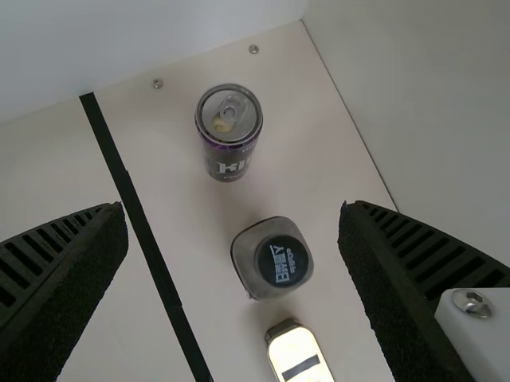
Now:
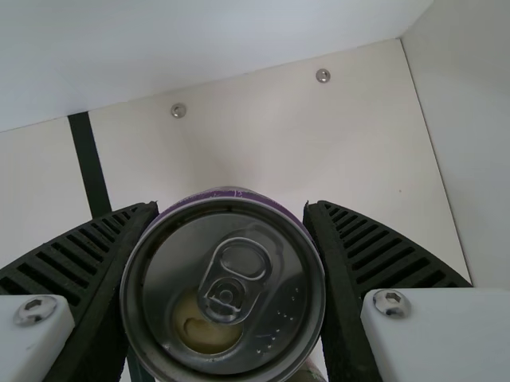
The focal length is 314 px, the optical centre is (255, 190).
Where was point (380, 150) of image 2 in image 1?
[300, 92]
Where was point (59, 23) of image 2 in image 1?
[86, 17]
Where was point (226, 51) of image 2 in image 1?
[185, 36]
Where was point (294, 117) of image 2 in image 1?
[238, 78]
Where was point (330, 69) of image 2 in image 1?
[257, 45]
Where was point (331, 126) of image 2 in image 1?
[265, 81]
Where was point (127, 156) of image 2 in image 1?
[126, 118]
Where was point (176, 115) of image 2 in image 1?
[156, 87]
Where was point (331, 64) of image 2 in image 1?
[258, 42]
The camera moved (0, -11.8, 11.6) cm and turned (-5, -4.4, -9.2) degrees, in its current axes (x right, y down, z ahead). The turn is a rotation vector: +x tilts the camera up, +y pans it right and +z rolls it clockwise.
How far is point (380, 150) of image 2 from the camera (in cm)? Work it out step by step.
Match in image 1: (300, 92)
Lens distortion: small
Without the rotation = (300, 92) rotated by (5, 4.4, 9.2) degrees = (345, 70)
Disparity in y = 70 - 150 = -80 px
Pixels from centre = 70 - 190 = -120 px
Depth = (focal length * move down - pixels from centre * move ahead) / disparity = (314 * (-11.8) - (-120) * 11.6) / (-80) = (-3705.2 - (-1392)) / (-80) = -2313.2 / (-80) = 28.9 cm
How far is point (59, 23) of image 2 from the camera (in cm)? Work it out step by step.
Match in image 1: (86, 17)
Lens distortion: small
Without the rotation = (86, 17) rotated by (5, 4.4, 9.2) degrees = (139, -38)
Disparity in x = 139 - 59 = 80 px
Pixels from centre = 139 - 255 = -116 px
Depth = (focal length * move right - pixels from centre * move ahead) / disparity = (314 * 0 - (-116) * 11.6) / 80 = (0 - (-1345.6)) / 80 = 1345.6 / 80 = 16.8 cm
